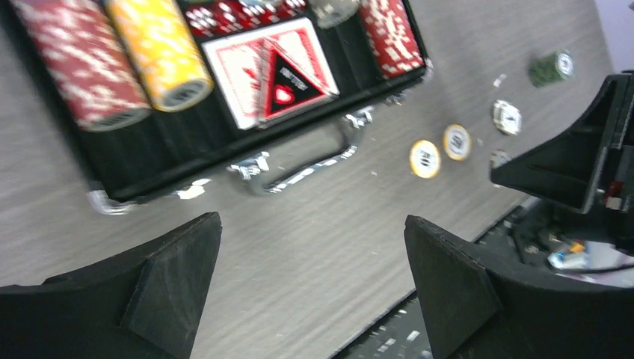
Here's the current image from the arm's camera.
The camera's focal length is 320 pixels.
> Would you say the white chip at (423, 153) is less than 0.46 metres from the gripper's fingertips?
yes
> Measured only along the gripper's pointing direction, how far away from the fingertips is the case handle at (250, 167) in metres?
0.075 metres
